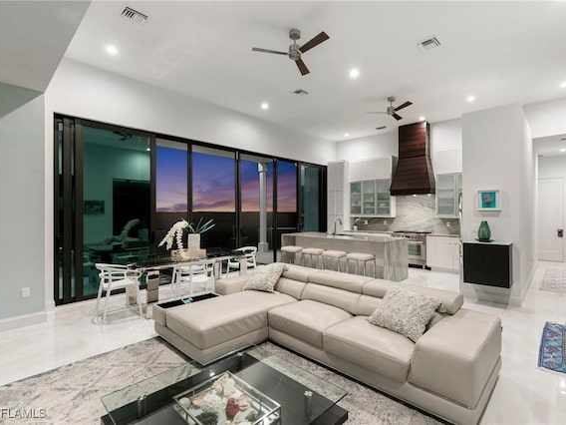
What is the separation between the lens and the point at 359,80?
491 cm

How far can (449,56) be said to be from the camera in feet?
13.3

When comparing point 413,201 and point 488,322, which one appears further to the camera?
point 413,201

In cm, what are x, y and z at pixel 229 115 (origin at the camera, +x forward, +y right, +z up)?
(645, -115, 213)

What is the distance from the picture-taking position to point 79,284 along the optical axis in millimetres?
4621

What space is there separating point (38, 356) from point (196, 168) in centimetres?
392

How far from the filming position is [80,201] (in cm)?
458

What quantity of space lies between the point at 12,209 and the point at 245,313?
3.24m

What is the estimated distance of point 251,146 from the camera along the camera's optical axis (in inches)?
271

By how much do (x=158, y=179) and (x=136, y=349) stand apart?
3376 millimetres

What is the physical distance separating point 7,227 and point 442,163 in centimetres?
801

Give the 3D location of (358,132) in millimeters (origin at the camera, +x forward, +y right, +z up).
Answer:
(8190, 2145, 2274)

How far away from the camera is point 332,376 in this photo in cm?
249

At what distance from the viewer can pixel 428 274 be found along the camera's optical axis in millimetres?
6376

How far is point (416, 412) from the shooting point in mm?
2027

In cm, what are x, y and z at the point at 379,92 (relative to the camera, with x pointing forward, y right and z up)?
(538, 181, 224)

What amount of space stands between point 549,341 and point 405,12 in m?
3.97

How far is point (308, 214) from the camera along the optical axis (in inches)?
345

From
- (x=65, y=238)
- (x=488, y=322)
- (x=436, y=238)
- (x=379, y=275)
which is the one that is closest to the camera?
(x=488, y=322)

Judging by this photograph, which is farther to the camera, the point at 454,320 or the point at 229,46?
the point at 229,46

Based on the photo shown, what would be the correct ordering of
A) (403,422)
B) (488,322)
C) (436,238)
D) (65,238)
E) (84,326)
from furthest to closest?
1. (436,238)
2. (65,238)
3. (84,326)
4. (488,322)
5. (403,422)

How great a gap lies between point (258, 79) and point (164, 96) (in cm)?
181

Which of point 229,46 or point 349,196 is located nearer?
point 229,46
